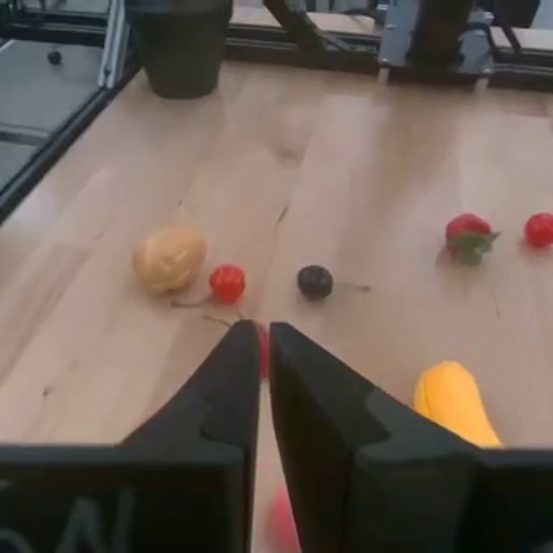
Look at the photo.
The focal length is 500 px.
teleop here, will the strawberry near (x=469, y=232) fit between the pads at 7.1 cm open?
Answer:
Yes
